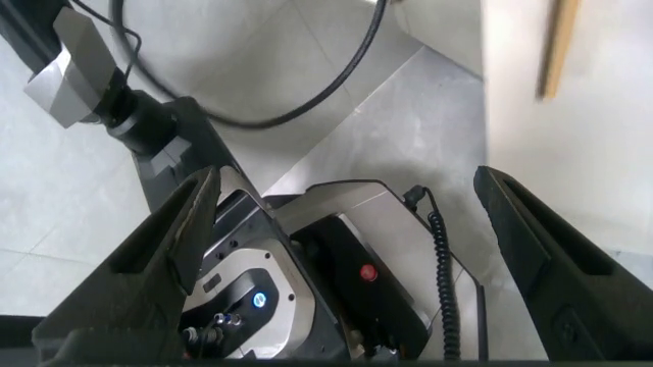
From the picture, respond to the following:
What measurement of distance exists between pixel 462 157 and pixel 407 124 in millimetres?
177

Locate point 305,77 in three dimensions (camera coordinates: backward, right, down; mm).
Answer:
(-806, -49, -256)

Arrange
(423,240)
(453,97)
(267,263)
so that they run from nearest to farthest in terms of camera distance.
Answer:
1. (267,263)
2. (423,240)
3. (453,97)

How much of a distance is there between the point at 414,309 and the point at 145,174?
1.663 feet

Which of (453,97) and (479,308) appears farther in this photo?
(453,97)

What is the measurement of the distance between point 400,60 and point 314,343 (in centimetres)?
76.5

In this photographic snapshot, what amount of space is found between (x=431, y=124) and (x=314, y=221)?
418mm

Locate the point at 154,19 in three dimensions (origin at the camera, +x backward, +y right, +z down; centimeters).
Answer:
(-57.8, -29.9, -28.7)

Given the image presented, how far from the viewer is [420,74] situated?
92.8cm

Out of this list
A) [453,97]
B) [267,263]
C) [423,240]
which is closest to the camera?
[267,263]

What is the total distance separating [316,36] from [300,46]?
0.043m

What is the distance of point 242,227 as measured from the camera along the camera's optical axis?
0.486m

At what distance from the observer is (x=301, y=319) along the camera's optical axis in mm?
409

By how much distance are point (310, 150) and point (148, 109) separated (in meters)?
0.574

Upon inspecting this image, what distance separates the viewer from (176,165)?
540 mm

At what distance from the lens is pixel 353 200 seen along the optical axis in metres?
0.703

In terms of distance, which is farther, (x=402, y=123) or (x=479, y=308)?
(x=402, y=123)

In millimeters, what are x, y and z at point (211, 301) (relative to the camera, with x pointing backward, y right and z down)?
(-447, -153, 158)

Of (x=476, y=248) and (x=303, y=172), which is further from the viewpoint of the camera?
(x=303, y=172)

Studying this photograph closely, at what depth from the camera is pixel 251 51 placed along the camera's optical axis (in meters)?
0.697

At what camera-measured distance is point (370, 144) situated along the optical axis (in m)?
0.954

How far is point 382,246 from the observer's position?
0.633 meters

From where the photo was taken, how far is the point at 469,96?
0.841 m
